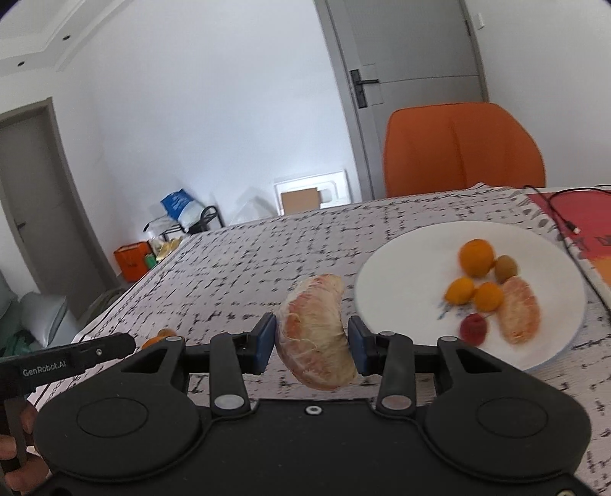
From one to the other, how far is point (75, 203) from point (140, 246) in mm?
837

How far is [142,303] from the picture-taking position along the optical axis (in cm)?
38.1

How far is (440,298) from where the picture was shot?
241mm

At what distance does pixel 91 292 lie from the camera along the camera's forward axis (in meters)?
2.075

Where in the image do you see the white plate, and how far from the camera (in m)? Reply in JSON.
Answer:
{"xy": [401, 259], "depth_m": 0.278}

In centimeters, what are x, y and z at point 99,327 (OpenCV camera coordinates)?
(-33.4, 11.8, 34.0)

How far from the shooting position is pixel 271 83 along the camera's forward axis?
149.0 centimetres

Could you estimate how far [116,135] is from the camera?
5.849 feet

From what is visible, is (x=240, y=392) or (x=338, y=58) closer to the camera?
(x=240, y=392)

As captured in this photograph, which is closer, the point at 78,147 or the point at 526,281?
the point at 526,281

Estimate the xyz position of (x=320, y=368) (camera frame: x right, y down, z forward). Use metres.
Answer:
(0.003, 0.050, 0.115)

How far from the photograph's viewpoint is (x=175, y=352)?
0.077 meters

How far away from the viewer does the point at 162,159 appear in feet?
6.066

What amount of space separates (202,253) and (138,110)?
6.415 ft

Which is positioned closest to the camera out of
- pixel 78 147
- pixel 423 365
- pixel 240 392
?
pixel 240 392

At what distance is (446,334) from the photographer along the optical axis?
20.5 centimetres

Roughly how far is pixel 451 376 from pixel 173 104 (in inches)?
84.68

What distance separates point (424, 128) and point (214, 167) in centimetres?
154.3

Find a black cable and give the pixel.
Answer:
[568,224]
